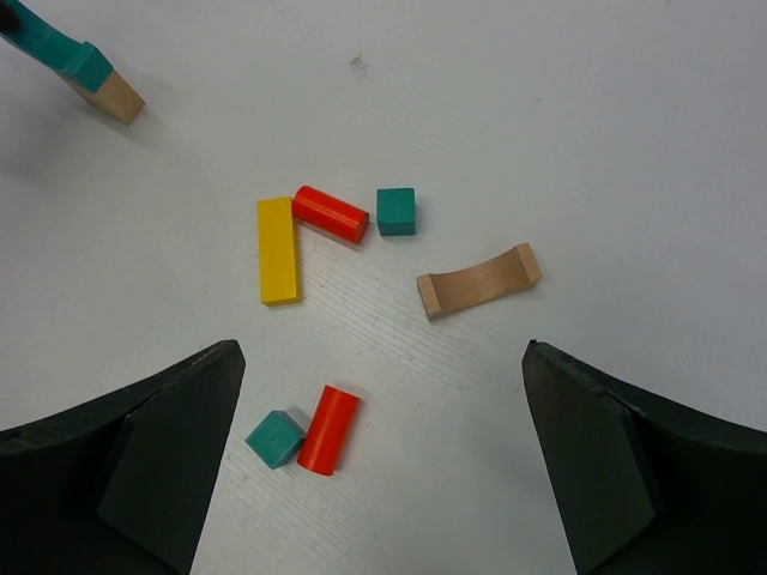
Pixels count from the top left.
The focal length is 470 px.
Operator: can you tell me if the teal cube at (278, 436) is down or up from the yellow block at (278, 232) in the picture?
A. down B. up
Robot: A.
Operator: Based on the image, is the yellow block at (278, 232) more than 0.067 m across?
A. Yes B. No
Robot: B.
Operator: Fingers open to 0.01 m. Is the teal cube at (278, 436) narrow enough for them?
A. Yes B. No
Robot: B.
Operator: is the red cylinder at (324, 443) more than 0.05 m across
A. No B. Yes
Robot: A.
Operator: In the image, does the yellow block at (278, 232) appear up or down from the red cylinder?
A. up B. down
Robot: A.
